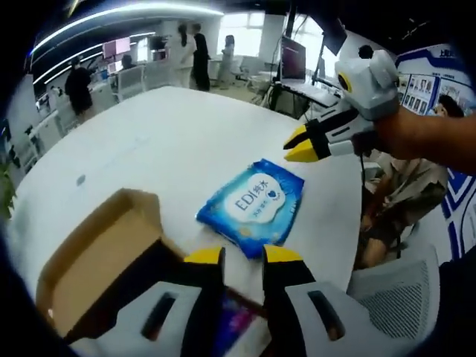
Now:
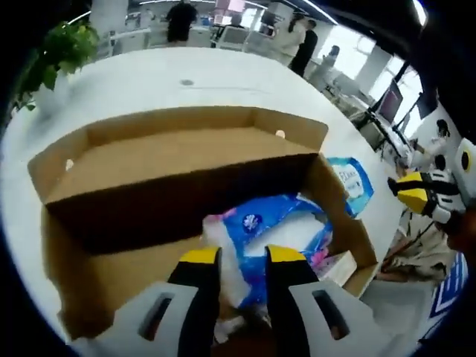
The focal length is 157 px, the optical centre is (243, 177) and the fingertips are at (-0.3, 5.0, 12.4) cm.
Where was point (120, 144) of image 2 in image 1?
[63, 280]
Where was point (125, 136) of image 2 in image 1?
[62, 272]
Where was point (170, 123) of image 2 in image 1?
[77, 247]
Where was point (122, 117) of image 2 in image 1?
[52, 257]
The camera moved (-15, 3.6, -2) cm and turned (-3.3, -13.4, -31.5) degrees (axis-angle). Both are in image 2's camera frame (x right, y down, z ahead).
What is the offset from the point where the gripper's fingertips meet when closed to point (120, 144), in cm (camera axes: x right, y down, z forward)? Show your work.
Match in image 1: (63, 280)
Lens distortion: too large to triangulate
Estimated depth ≈ 16.6 cm
Right of the camera ≈ -17.3 cm
Down from the camera ≈ -4.6 cm
Offset = (right, down, depth) − fingertips = (-17.3, -4.6, 16.6) − (-0.3, 5.0, 12.4) = (-17.0, -9.6, 4.2) cm
Between the fingers? no
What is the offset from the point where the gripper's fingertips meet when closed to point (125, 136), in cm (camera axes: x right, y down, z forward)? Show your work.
Match in image 1: (62, 272)
Lens distortion: large, but it mostly cancels out here
Without the rotation = (62, 272) rotated by (3.3, 13.4, 31.5) degrees = (117, 167)
Parallax in y = 167 − 136 = 31 px
Pixels from centre = 167 − 177 = -10 px
Depth = (focal length × move down − pixels from centre × move ahead) / parallax = (157 × 3.6 − (-10) × (-2)) / 31 = (565.2 − 20) / 31 = 545.2 / 31 = 17.6 cm
Right of the camera ≈ -17.4 cm
Down from the camera ≈ -6.0 cm
Offset = (right, down, depth) − fingertips = (-17.4, -6.0, 17.6) − (-0.3, 5.0, 12.4) = (-17.1, -11.0, 5.2) cm
Between the fingers? no
